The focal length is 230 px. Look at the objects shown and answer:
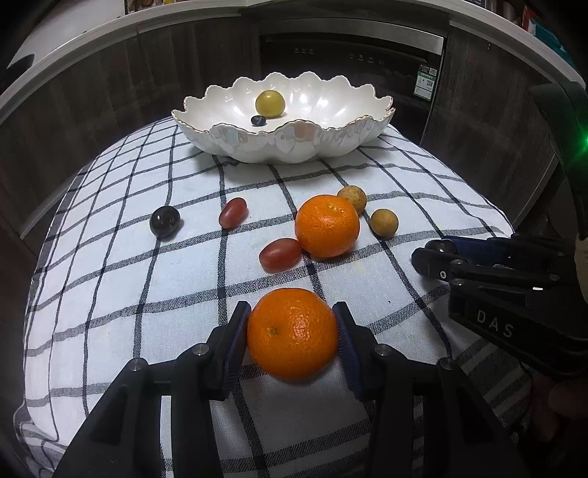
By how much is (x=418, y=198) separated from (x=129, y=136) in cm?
53.5

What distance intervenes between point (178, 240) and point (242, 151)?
0.326ft

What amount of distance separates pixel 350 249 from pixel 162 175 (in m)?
0.24

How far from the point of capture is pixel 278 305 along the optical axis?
0.10 metres

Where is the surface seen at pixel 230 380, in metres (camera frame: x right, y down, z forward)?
(-0.022, 0.047, 0.070)

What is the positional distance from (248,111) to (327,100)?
0.14 m

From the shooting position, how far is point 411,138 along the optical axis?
1.551 feet

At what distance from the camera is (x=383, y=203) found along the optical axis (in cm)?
19.9

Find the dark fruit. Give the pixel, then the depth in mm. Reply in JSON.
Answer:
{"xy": [443, 243], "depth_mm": 141}

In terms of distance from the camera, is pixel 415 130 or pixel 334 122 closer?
pixel 334 122

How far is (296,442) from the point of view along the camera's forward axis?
0.09m

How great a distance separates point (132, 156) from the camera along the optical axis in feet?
0.94

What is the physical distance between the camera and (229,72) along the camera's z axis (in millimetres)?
591

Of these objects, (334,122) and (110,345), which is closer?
(110,345)

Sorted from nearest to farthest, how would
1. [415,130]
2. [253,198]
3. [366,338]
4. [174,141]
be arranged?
[366,338] < [253,198] < [174,141] < [415,130]

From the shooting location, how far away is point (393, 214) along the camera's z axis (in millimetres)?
165

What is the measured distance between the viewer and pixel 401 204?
0.645 feet

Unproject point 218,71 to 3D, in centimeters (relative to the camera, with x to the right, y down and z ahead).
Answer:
(-24.6, -60.9, 55.8)
